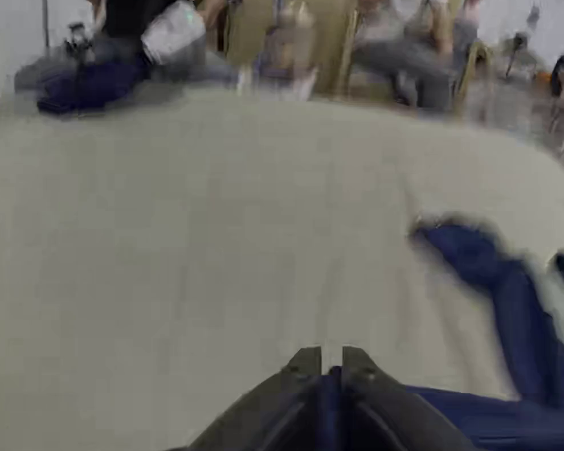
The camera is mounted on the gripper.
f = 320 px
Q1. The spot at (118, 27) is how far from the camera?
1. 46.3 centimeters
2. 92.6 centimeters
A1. 2

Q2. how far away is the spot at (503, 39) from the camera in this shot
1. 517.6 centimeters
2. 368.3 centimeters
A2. 1

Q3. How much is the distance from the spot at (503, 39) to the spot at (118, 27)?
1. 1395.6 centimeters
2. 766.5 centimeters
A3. 2

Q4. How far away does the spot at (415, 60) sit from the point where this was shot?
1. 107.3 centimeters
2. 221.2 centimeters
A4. 1

